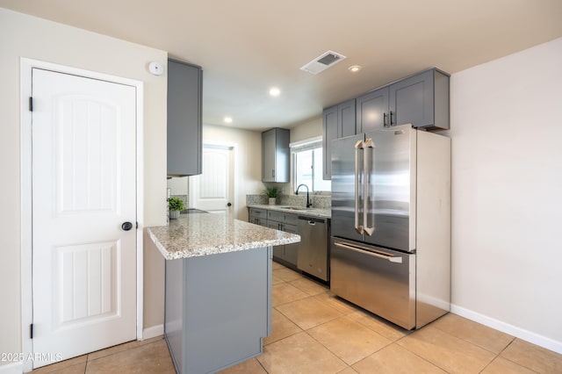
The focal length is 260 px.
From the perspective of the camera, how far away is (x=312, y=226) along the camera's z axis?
3580mm

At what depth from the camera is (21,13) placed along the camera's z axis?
1.78 metres

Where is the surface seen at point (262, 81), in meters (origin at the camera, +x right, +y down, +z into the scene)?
(-0.20, -1.18, 2.88)

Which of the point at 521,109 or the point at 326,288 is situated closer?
the point at 521,109

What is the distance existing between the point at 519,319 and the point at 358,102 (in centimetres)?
265

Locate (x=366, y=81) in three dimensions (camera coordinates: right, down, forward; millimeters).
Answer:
(944, -1167, 2846)

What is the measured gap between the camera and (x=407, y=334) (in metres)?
2.26

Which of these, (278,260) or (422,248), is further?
(278,260)

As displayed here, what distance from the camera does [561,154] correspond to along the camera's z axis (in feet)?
6.68

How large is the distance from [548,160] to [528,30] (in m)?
1.03

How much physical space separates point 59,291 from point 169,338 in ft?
2.85

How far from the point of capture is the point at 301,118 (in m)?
4.48

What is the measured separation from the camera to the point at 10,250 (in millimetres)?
1755

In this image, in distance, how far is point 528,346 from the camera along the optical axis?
210 centimetres

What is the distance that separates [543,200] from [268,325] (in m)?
2.44

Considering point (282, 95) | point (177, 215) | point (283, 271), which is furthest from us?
point (283, 271)

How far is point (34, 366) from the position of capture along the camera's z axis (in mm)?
1804

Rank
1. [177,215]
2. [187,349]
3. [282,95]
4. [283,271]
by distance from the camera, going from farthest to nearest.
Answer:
[283,271]
[282,95]
[177,215]
[187,349]

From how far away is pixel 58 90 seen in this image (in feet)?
6.16

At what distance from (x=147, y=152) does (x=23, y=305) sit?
135 cm

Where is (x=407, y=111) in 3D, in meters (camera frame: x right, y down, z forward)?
(1.32, -0.79, 2.69)

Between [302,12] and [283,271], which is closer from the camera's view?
[302,12]

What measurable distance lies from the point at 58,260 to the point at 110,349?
804 millimetres
